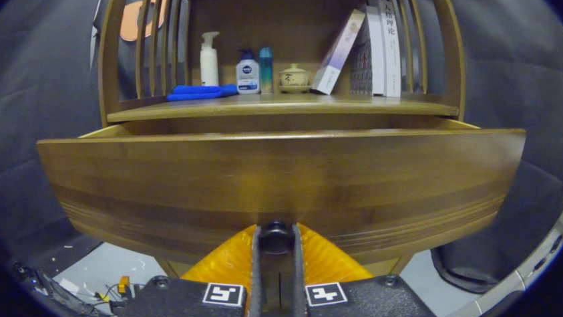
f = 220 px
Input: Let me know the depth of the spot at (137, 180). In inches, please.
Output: 5.4 inches
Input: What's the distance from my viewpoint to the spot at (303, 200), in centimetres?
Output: 14.3 centimetres
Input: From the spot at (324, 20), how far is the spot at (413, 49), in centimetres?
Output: 29.1 centimetres
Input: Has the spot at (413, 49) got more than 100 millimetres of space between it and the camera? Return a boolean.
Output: true
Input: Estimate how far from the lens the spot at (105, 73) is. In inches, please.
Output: 9.0 inches
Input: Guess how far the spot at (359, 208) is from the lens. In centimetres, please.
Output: 14.6 centimetres
